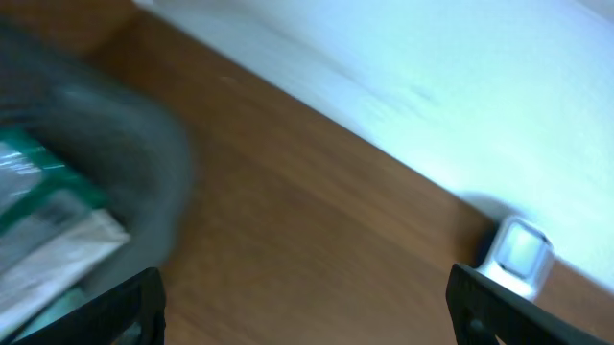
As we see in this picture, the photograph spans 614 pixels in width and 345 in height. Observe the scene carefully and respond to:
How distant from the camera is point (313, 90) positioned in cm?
56.0

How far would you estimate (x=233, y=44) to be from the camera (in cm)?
56.1

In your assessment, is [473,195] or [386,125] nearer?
[386,125]

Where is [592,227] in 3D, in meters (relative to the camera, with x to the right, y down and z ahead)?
(0.466, 0.089, 0.505)

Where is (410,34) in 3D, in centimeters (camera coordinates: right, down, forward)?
(12.7, -17.3, 38.5)

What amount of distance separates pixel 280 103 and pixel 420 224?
0.348 m

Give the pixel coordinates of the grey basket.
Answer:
(144, 164)

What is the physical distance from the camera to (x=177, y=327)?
432 mm

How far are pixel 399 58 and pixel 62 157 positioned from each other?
486mm

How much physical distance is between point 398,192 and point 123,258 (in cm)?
46.1

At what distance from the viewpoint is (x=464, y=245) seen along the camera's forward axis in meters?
0.582

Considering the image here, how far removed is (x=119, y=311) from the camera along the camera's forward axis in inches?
2.85

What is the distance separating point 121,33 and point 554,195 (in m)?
0.794

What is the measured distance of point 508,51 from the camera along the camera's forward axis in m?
0.346

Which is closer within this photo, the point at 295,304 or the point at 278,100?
the point at 295,304

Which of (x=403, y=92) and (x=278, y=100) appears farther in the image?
(x=278, y=100)

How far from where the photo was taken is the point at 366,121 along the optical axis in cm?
56.1

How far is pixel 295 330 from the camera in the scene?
46.6cm
